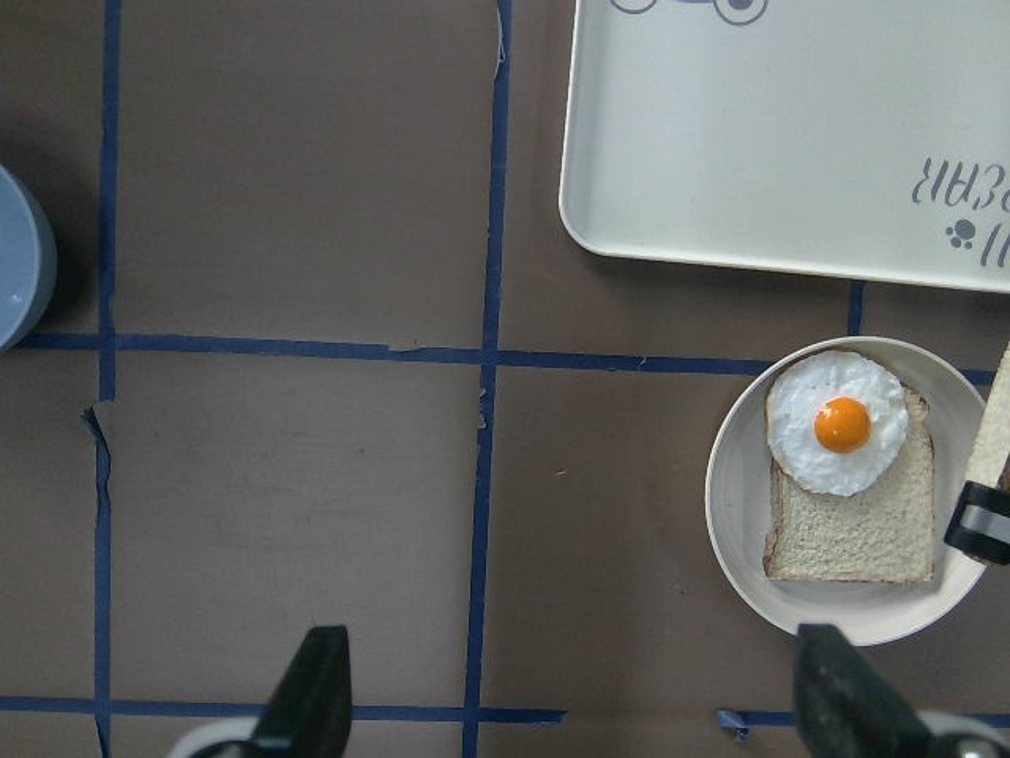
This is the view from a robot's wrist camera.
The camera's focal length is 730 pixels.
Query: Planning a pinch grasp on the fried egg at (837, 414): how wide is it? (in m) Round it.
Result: 0.09 meters.
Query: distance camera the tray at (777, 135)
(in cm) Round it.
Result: 47 centimeters.
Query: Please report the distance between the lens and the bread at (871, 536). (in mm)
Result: 471 millimeters.
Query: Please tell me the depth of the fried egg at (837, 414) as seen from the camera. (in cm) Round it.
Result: 45 centimeters.
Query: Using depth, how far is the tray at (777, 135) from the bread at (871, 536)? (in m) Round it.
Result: 0.27 meters.
